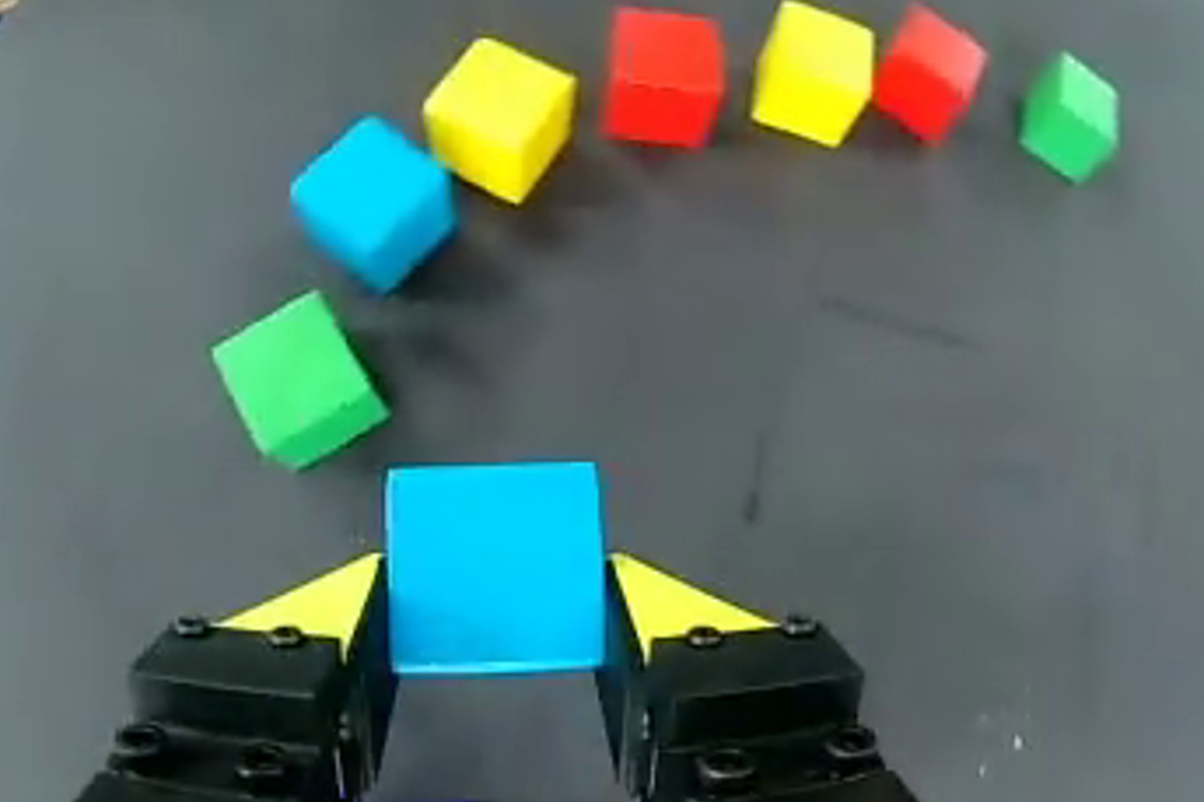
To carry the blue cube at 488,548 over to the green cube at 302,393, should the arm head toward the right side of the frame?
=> no
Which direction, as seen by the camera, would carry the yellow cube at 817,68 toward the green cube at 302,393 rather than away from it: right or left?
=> left
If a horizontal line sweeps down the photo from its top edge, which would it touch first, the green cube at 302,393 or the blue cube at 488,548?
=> the green cube
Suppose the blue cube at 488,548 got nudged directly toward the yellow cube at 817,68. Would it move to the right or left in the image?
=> right
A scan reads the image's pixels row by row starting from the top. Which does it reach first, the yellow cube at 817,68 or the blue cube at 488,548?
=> the yellow cube
